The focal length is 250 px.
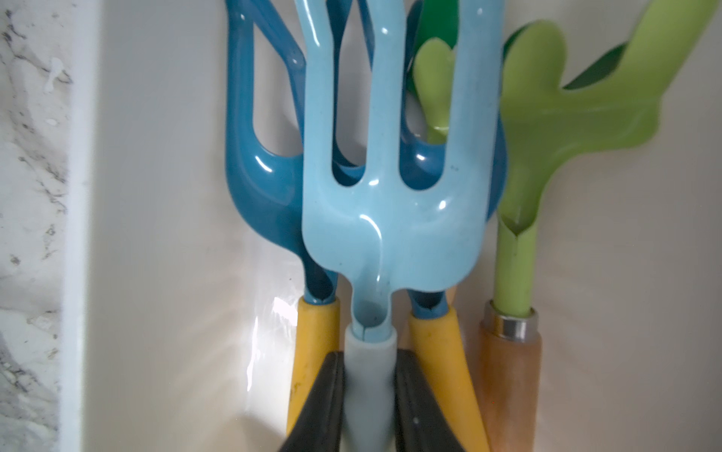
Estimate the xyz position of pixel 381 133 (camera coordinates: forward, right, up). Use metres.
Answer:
(0.080, 0.006, 0.027)

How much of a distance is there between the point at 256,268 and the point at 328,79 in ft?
0.282

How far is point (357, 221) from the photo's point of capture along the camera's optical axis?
83 mm

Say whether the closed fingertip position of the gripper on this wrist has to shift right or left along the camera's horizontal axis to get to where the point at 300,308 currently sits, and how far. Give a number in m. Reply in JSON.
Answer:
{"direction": "left", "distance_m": 0.024}

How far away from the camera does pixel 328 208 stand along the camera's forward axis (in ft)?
0.277

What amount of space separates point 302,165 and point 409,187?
0.038 meters

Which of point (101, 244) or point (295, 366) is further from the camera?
point (295, 366)

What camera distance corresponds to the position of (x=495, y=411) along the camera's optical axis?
10.0cm

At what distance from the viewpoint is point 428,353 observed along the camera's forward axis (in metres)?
0.086

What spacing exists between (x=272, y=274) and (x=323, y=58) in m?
0.090

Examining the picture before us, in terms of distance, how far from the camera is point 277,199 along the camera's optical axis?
9.1cm

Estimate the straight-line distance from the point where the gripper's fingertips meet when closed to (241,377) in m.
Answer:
0.071

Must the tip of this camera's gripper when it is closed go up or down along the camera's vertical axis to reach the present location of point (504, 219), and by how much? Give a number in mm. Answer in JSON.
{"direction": "up", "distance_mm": 52}

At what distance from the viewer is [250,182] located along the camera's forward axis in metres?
0.090

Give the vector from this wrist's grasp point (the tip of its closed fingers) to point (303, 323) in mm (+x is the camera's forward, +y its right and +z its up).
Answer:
(2, -23, 15)

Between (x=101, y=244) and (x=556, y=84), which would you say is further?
(x=556, y=84)

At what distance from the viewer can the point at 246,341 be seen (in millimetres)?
126

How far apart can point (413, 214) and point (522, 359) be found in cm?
6.9

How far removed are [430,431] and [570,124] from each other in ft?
0.326

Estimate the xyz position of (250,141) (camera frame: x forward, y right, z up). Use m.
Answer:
(0.089, -0.039, 0.027)

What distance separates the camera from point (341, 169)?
0.086 metres

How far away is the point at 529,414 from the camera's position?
0.324ft

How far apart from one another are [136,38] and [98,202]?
1.51 inches

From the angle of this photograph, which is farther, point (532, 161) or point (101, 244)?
point (532, 161)

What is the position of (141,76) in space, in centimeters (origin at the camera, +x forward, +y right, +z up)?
(6.5, -5.6, 3.5)
